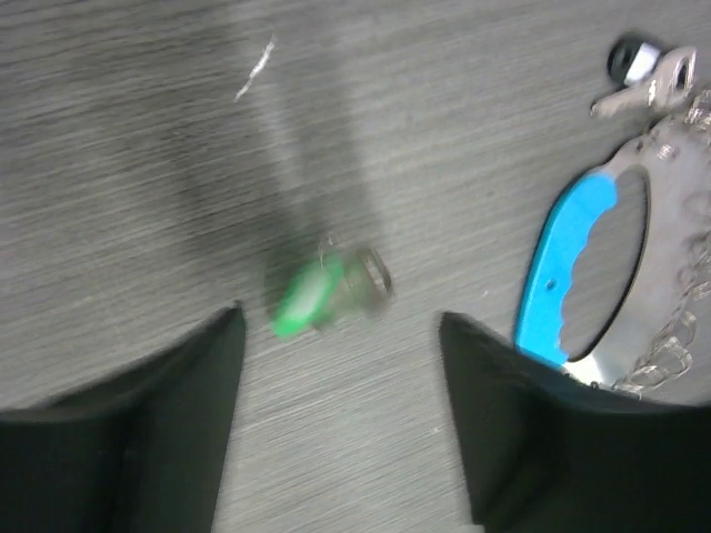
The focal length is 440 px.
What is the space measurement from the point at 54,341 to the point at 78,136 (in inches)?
3.09

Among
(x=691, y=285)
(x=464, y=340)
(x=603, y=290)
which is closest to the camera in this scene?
(x=464, y=340)

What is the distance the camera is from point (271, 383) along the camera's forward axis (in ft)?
0.658

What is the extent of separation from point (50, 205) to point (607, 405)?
0.562 ft

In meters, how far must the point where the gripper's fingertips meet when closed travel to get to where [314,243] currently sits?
0.046

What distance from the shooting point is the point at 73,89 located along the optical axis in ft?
0.456

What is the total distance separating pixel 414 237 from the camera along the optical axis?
0.196 meters

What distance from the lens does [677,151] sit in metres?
0.224

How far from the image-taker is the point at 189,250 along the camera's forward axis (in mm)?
168

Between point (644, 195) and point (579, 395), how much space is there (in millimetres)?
201

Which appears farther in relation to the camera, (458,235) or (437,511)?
(437,511)

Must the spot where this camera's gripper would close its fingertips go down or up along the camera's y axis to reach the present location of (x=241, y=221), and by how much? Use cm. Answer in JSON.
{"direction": "up", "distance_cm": 3.7}

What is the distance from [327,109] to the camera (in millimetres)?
165

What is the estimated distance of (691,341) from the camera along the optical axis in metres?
0.287

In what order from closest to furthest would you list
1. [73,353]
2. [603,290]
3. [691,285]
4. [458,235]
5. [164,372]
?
[164,372]
[73,353]
[458,235]
[603,290]
[691,285]

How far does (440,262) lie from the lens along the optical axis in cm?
20.5

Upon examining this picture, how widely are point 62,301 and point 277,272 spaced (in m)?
0.080

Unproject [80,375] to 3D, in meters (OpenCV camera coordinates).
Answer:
(-0.111, 0.043, 0.173)

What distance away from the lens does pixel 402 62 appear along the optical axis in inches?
6.58

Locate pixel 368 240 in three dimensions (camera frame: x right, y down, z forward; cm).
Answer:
(0.5, -1.2, 19.0)

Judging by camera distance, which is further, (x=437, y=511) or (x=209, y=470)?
(x=437, y=511)

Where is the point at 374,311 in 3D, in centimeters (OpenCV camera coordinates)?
(0.9, 2.0, 20.3)

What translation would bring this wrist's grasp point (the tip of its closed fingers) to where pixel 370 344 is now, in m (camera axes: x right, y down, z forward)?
(0.010, 0.018, 0.060)

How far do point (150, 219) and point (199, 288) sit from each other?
1.28 inches

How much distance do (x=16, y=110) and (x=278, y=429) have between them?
0.164 metres

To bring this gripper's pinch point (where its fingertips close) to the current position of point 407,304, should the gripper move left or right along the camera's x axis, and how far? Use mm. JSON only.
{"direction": "right", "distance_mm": 27}

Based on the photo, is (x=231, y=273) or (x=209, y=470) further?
(x=231, y=273)
